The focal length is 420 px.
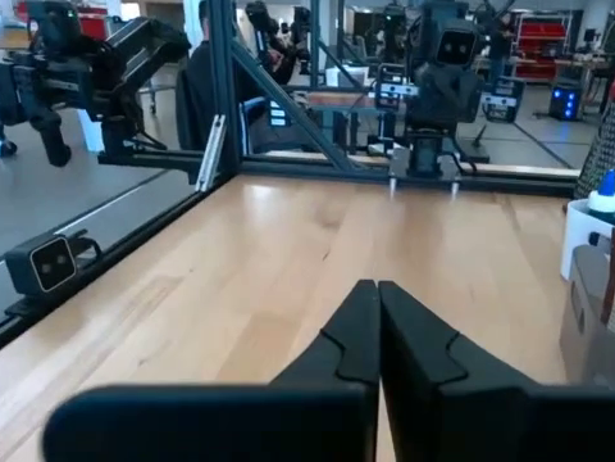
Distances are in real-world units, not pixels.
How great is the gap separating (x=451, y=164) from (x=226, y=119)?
16.33 inches

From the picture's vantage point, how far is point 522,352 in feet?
1.107

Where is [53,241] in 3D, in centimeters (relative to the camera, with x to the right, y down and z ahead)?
(-24.3, 1.0, 41.7)

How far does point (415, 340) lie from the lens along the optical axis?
7.1 cm

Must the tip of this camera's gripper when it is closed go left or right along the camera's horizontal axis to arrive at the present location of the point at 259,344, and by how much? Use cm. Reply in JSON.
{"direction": "left", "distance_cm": 5.9}

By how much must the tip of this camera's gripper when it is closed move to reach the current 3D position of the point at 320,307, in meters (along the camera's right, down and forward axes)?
(-0.005, 0.056, 0.297)

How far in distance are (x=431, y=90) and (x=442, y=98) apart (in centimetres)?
2.0

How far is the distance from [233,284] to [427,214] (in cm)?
31.6

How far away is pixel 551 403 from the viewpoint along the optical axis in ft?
0.109

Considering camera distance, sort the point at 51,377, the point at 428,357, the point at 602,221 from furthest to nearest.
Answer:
the point at 602,221 → the point at 51,377 → the point at 428,357

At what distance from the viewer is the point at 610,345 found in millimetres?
238

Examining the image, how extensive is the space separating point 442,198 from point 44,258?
1.795 feet

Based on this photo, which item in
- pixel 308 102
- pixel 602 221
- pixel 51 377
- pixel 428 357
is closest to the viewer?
pixel 428 357

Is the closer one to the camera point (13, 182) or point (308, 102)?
point (308, 102)

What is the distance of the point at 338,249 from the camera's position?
1.683 ft

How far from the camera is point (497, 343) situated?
0.348m

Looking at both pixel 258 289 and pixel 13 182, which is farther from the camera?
pixel 13 182

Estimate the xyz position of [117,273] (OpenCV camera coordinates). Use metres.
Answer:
(-0.207, 0.047, 0.473)

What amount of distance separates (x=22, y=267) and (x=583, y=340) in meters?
0.464

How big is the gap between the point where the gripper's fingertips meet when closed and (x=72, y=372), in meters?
0.314

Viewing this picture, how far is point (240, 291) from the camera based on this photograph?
0.433 m

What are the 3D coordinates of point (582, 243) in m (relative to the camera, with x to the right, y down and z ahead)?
(0.283, 0.013, 0.406)

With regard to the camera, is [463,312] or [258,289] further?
[258,289]

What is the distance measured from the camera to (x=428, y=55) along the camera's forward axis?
1.763 ft

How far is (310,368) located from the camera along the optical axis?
63mm

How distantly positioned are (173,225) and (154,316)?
21.8cm

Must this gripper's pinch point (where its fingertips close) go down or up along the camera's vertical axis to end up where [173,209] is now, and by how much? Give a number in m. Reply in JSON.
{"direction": "up", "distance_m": 0.049}
